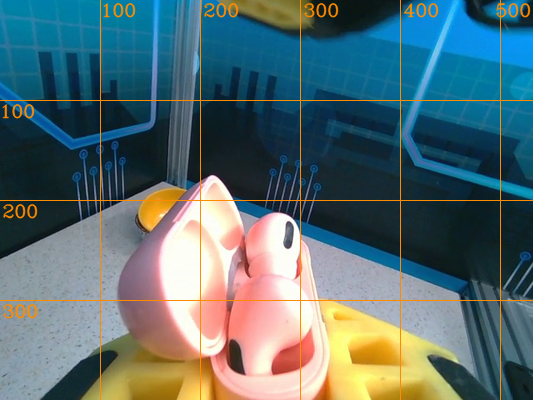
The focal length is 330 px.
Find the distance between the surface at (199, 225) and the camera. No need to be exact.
7 cm

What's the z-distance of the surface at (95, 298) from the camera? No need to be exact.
46 cm

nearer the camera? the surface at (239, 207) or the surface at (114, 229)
the surface at (114, 229)

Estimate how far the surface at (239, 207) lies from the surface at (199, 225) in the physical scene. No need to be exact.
72 cm

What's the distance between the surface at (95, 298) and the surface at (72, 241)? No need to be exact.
15 cm

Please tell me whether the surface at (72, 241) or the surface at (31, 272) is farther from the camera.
the surface at (72, 241)

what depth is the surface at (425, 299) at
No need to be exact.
59 cm

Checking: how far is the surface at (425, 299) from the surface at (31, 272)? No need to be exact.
66 cm

